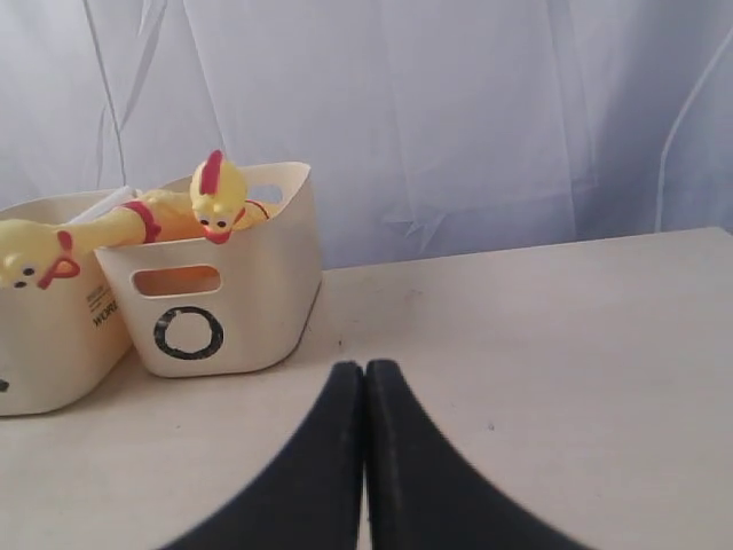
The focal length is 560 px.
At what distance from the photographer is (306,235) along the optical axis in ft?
1.956

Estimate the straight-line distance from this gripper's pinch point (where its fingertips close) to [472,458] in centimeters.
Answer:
30.7

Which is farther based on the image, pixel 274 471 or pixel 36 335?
pixel 36 335

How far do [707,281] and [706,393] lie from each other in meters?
0.187

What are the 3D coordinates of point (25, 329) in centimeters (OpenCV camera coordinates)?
(-28.2, 6.5, 47.2)

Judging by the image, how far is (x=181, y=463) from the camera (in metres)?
0.432

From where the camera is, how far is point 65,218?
0.680 meters

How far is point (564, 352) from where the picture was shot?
0.495 metres

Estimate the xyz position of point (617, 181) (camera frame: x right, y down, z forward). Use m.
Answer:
(0.345, -0.095, 0.778)

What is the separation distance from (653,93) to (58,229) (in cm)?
69.5

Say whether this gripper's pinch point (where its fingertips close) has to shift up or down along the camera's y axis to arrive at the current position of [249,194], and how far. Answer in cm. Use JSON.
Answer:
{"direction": "up", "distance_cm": 10.3}

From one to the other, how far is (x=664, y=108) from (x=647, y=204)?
130 millimetres

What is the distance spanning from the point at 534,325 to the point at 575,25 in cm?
39.6

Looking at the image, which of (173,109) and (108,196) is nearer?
(108,196)

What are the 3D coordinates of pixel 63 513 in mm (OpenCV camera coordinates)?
(-213, 185, 401)

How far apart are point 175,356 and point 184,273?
3.55 inches

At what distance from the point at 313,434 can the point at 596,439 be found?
369 mm

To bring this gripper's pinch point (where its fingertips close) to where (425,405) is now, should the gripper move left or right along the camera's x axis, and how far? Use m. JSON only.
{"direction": "right", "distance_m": 0.049}

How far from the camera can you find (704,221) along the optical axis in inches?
31.04

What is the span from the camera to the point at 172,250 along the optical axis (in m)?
0.464

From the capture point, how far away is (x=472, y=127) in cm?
76.3

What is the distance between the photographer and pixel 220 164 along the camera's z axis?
36.8 cm

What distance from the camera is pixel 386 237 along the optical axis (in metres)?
0.842

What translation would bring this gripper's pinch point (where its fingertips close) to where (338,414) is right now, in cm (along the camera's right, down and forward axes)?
(-0.4, -0.5, -2.8)

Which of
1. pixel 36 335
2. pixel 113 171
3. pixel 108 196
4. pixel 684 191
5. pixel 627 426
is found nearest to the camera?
pixel 627 426

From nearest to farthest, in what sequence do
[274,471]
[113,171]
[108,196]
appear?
1. [274,471]
2. [108,196]
3. [113,171]

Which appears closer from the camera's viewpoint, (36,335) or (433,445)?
(433,445)
